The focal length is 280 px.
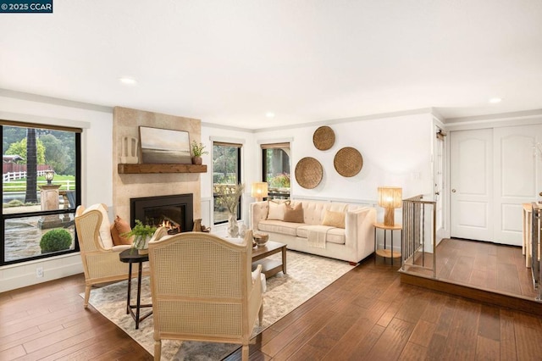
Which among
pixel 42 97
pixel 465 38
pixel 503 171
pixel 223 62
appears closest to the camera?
pixel 465 38

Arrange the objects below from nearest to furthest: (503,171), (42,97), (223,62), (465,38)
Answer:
(465,38) < (223,62) < (42,97) < (503,171)

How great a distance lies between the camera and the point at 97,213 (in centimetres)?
296

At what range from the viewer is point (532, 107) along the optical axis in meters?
4.52

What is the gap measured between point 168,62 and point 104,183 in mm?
2575

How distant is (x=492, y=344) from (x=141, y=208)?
15.3 feet

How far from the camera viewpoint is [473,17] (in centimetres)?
187

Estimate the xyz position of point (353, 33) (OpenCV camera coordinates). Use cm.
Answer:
(62, -110, 208)

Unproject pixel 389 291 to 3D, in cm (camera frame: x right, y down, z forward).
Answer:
(143, 135, 337)

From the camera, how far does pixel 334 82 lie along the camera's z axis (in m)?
3.25

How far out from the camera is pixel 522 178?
4914mm

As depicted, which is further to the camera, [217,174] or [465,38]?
[217,174]

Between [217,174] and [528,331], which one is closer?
[528,331]

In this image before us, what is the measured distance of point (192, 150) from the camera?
17.5 ft

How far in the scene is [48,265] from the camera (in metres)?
3.80

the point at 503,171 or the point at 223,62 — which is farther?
the point at 503,171

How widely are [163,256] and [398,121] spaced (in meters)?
4.44

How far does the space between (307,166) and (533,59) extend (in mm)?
3898

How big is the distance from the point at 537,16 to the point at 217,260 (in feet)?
8.84

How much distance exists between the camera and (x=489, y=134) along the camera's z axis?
5215mm

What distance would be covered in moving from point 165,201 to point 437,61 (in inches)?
171

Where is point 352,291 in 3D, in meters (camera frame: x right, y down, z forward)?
(1.00, 1.35, 3.40)

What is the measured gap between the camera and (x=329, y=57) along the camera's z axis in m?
2.52
